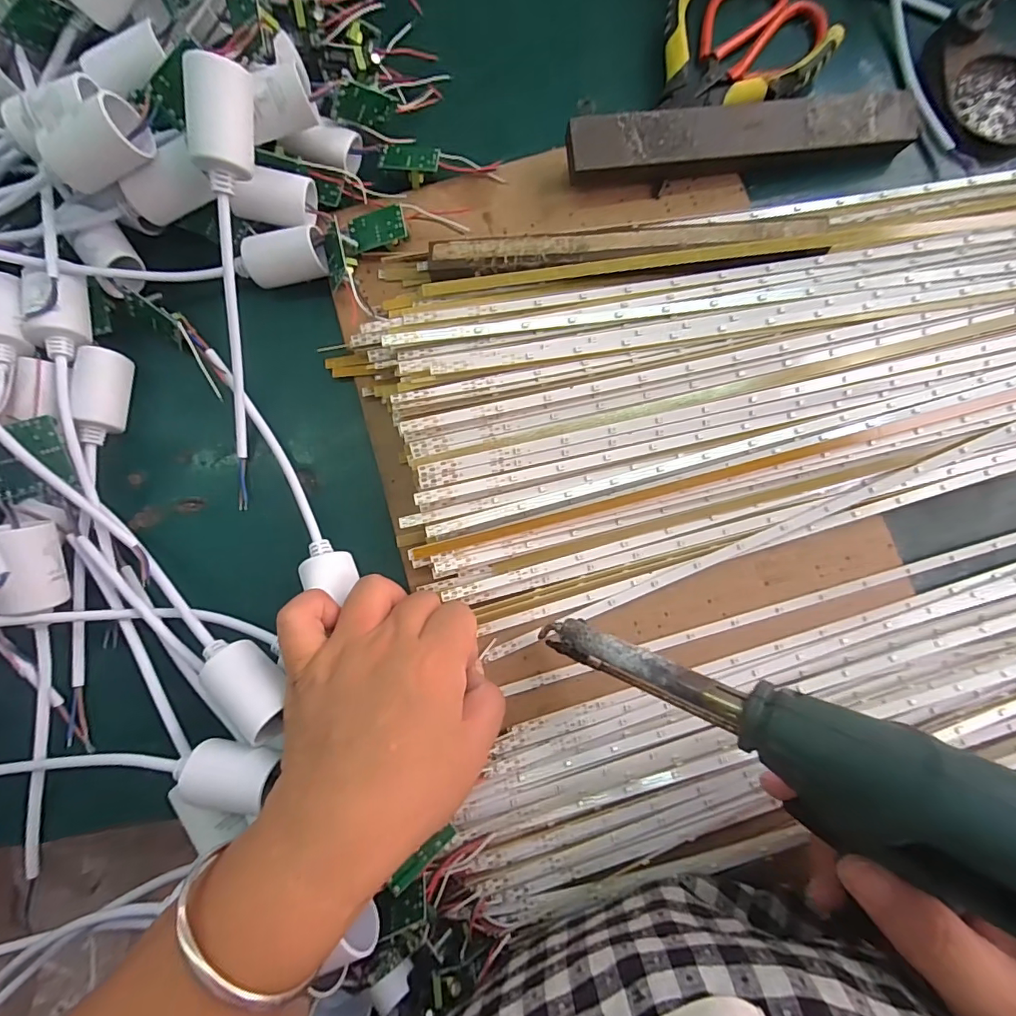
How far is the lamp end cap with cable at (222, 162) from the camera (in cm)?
25.5
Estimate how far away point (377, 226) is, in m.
0.284
